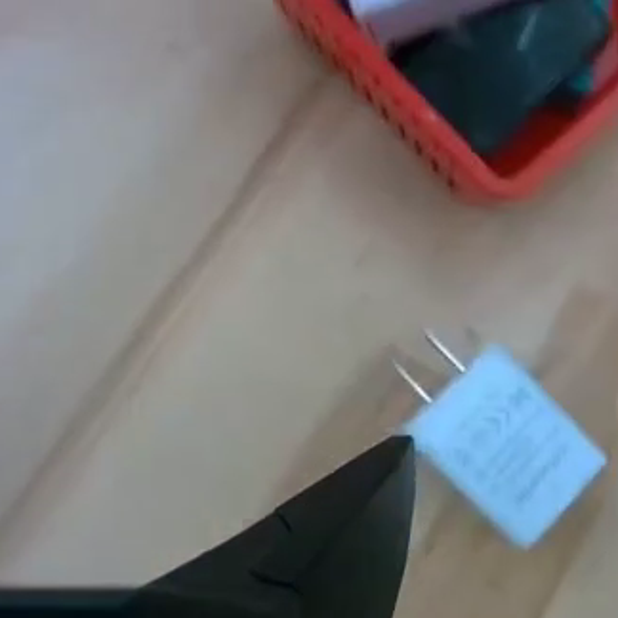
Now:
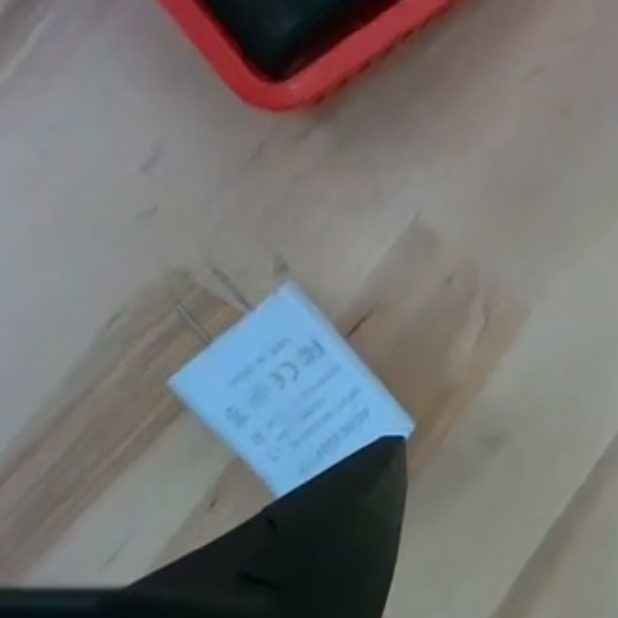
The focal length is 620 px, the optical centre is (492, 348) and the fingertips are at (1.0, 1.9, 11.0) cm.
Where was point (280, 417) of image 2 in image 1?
[497, 455]
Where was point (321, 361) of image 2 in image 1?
[527, 405]
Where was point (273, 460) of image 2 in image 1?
[494, 494]
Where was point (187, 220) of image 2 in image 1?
[397, 300]
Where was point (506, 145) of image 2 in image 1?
out of view
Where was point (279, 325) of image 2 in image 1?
[492, 376]
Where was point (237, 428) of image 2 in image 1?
[463, 467]
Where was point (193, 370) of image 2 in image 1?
[426, 419]
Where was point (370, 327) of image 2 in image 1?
[550, 378]
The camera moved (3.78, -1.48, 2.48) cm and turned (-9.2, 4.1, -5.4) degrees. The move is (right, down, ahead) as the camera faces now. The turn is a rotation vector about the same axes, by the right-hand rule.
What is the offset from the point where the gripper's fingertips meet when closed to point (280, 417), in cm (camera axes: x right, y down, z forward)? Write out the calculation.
Match in image 1: (497, 455)
Lens distortion: small
With the camera's turn undone = (497, 455) rotated by (9.2, -4.1, 5.4) degrees = (447, 353)
Shift in x = 447 − 280 = 167 px
Pixels from centre = 447 − 492 = -45 px
Depth = (focal length × move right − pixels from centre × move ahead) ÷ shift = (620 × 3.78 − (-45) × 2.48) ÷ 167 = (2343.6 − (-111.6)) ÷ 167 = 2455.2 ÷ 167 = 14.7 cm
Right of the camera = (x − centre x) × depth ÷ focal length = (280 − 492) × 14.7 ÷ 620 = -5.0 cm
Down from the camera = (y − centre y) × depth ÷ focal length = (417 − 348) × 14.7 ÷ 620 = 1.6 cm
Offset = (right, down, depth) − fingertips = (-5.0, 1.6, 14.7) − (1.0, 1.9, 11.0) = (-6.0, -0.3, 3.7) cm
Between the fingers? no
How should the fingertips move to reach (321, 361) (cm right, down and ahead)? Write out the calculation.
Match in image 1: (527, 405)
Lens distortion: small
With the camera's turn undone = (527, 405) rotated by (9.2, -4.1, 5.4) degrees = (482, 306)
Shift in x = 482 − 321 = 161 px
Pixels from centre = 482 − 492 = -10 px
Depth = (focal length × move right − pixels from centre × move ahead) ÷ shift = (620 × 3.78 − (-10) × 2.48) ÷ 161 = (2343.6 − (-24.8)) ÷ 161 = 2368.4 ÷ 161 = 14.7 cm
Right of the camera = (x − centre x) × depth ÷ focal length = (321 − 492) × 14.7 ÷ 620 = -4.1 cm
Down from the camera = (y − centre y) × depth ÷ focal length = (361 − 348) × 14.7 ÷ 620 = 0.3 cm
Offset = (right, down, depth) − fingertips = (-4.1, 0.3, 14.7) − (1.0, 1.9, 11.0) = (-5.1, -1.6, 3.7) cm
Between the fingers? no
